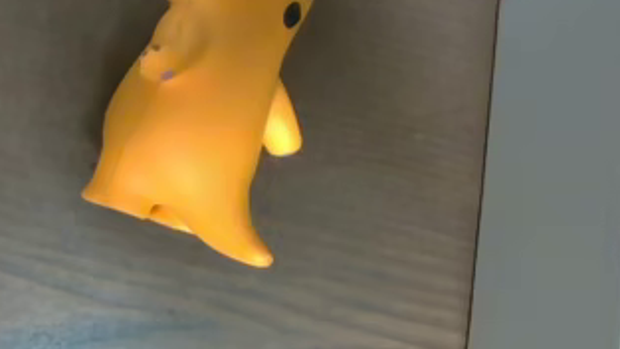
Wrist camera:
Input: Depth-wise, which is further back, the spot at <335, 264> or the spot at <587, 264>?
A. the spot at <587, 264>
B. the spot at <335, 264>
Output: B.
Input: From the camera, how far is the spot at <135, 32>?
A. 175mm
B. 283mm
Output: B.
Input: What is the depth value of the spot at <333, 56>?
A. 674mm
B. 453mm
C. 305mm
D. 205mm
Output: C.
Input: Judge whether the spot at <72, 209> lies more than 190mm away from the camera.
A. Yes
B. No
Output: A.
Input: The spot at <405, 203> is it farther from camera than the spot at <4, 332>?
A. Yes
B. No
Output: A.
Input: I need the actual distance from the spot at <587, 264> to the spot at <4, 332>, not the on-screen one.
A. 941mm
B. 465mm
C. 230mm
D. 1904mm
Output: C.
